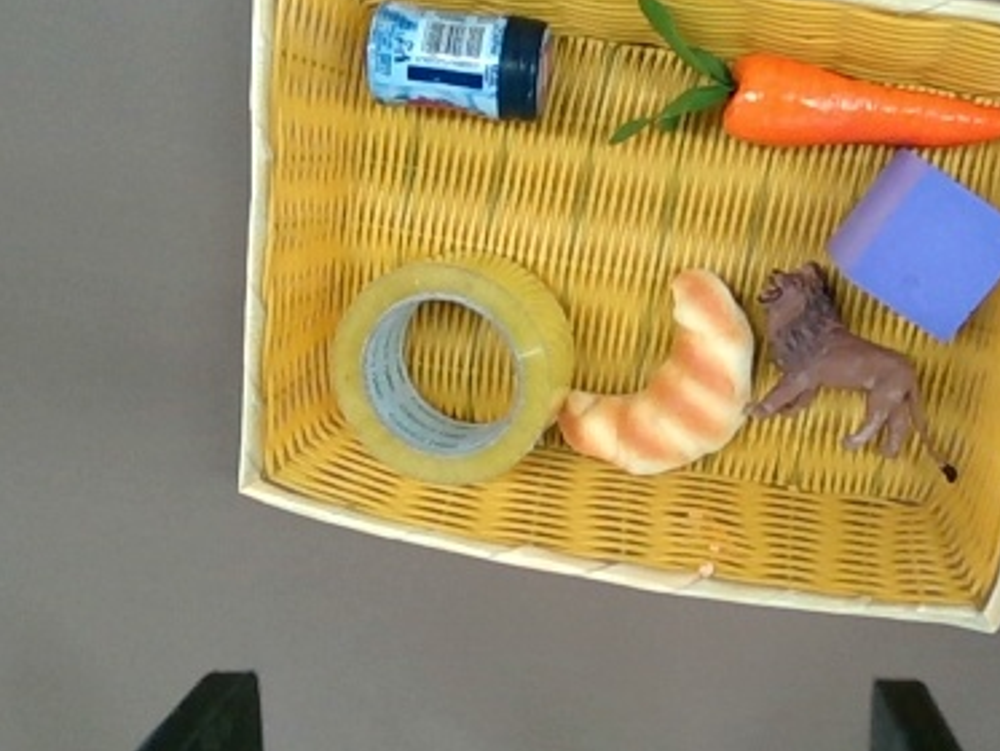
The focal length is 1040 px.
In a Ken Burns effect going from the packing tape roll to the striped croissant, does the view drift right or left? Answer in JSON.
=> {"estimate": "right"}
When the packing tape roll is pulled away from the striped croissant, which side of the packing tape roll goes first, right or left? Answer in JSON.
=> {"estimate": "left"}
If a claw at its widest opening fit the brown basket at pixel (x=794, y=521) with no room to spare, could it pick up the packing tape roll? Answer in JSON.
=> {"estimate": "yes"}
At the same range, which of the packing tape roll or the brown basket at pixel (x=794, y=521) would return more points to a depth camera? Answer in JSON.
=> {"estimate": "the brown basket"}
